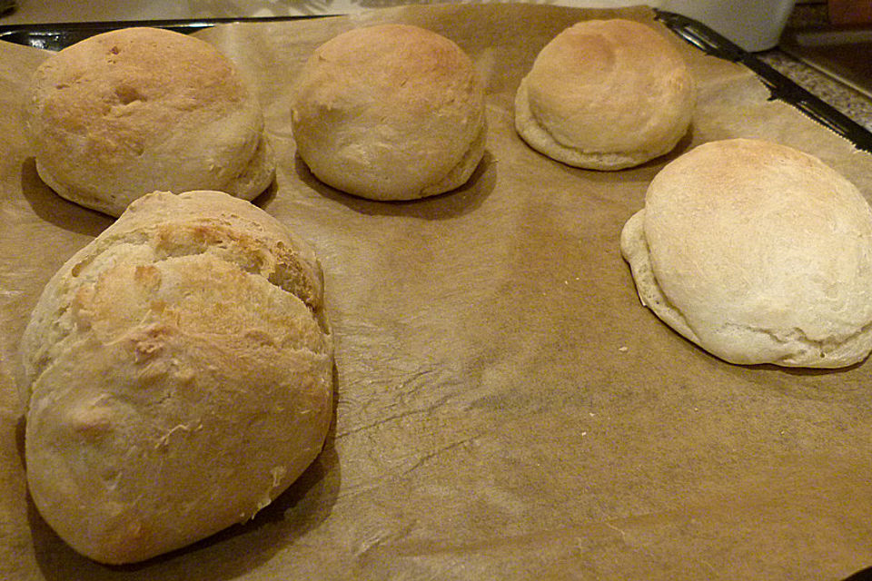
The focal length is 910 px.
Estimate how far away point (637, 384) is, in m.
0.344
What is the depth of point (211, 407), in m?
0.263
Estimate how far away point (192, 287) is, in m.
0.274
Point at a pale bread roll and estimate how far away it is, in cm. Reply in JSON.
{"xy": [173, 377], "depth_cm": 25.9}
